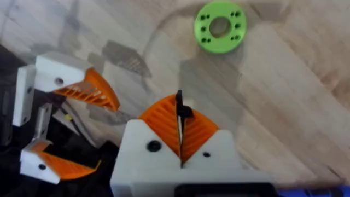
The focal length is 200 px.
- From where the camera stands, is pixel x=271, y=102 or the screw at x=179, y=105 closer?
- the screw at x=179, y=105
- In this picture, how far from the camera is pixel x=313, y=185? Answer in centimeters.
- 47.2 cm
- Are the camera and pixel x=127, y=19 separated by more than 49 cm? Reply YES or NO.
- NO
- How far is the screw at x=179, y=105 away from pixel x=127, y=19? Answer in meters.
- 0.250 m
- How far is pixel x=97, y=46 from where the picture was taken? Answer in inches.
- 15.1 in
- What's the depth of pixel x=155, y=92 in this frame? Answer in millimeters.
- 411 mm
